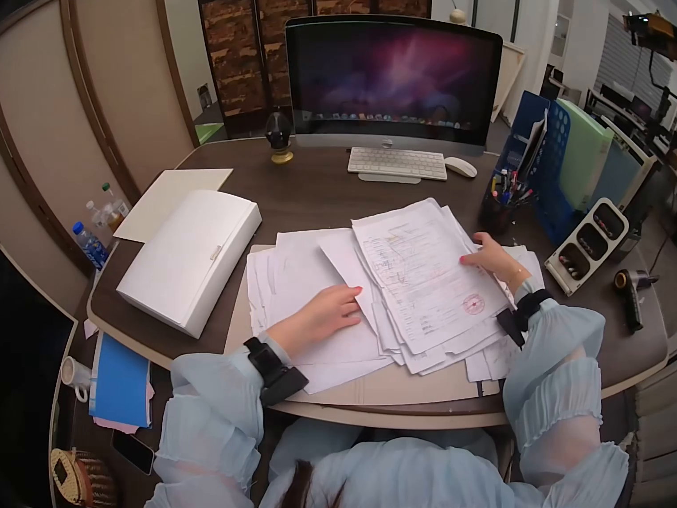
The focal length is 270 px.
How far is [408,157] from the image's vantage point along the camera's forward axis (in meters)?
0.745

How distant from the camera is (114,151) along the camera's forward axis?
862mm

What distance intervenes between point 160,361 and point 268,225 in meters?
0.391

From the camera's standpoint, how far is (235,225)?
1.772ft

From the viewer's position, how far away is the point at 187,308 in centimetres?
42.4

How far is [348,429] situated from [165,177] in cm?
94.6

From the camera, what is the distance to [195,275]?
464 mm

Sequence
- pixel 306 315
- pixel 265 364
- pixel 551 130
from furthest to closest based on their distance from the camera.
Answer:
pixel 551 130 → pixel 306 315 → pixel 265 364

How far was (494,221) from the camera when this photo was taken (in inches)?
21.90

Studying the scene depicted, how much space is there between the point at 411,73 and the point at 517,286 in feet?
1.677

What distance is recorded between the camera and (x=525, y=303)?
14.06 inches

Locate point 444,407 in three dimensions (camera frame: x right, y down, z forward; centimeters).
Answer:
(16.8, 24.8, 36.3)

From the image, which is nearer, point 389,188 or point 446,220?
point 446,220

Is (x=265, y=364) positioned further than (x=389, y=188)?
No

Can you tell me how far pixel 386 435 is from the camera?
48.2cm

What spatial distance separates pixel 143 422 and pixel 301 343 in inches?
18.35

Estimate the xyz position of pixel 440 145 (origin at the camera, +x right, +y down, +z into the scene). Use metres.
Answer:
(0.329, -0.352, 0.788)

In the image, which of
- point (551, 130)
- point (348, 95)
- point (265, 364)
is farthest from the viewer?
point (348, 95)

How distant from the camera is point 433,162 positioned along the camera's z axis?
2.393 ft

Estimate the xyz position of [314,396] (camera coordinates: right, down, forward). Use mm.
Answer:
(-38, 224, 385)

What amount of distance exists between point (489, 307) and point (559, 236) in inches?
13.49

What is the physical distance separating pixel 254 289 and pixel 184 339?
17.6 centimetres

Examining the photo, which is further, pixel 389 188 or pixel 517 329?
pixel 389 188
